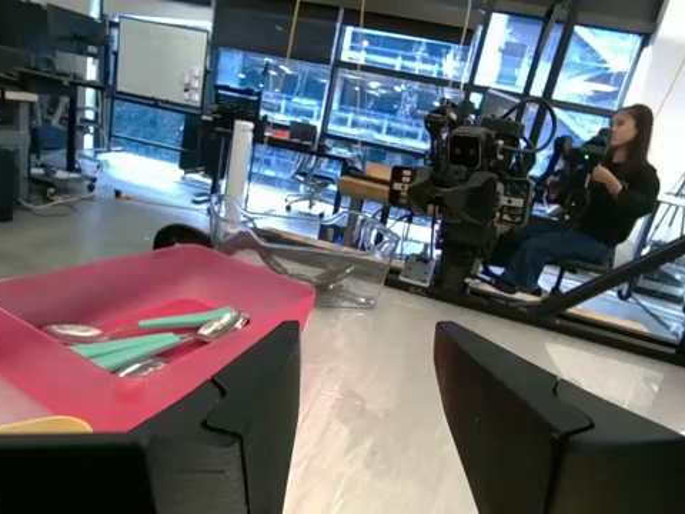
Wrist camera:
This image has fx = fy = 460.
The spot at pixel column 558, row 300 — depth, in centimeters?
That's 73.7 cm.
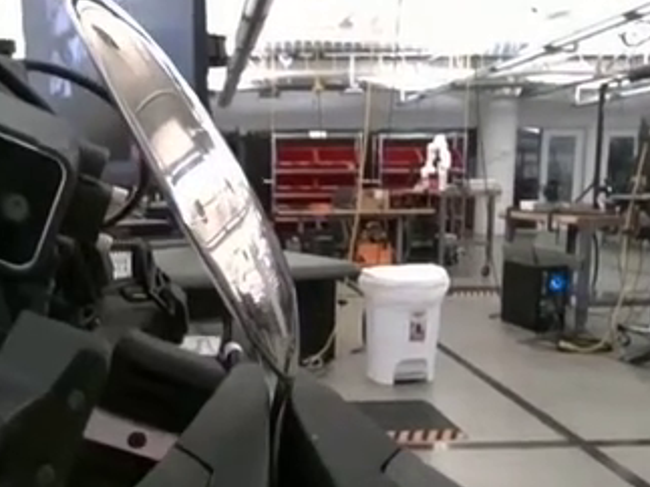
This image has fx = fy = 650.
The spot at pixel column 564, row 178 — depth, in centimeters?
That's 542.2 cm.
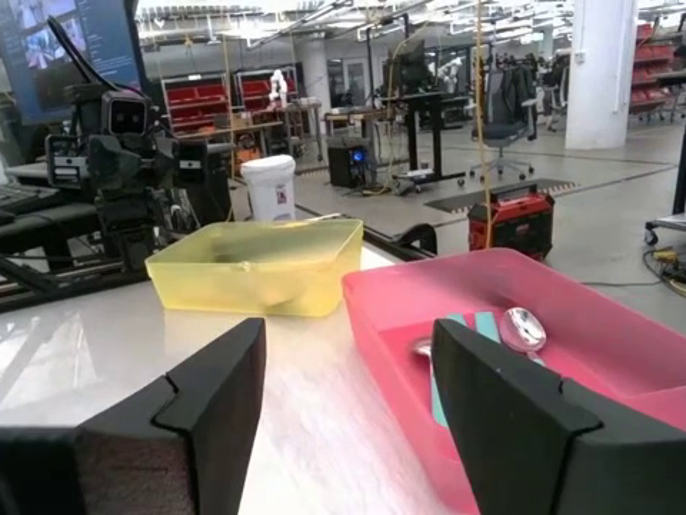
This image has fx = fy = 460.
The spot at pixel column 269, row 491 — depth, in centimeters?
That's 30.1 cm.
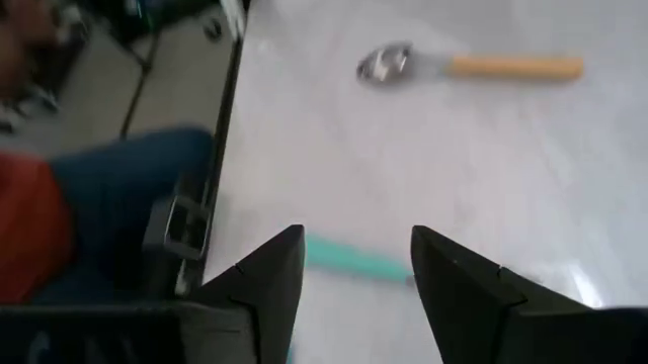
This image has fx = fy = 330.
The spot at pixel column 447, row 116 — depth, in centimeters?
That's 27.4 cm.
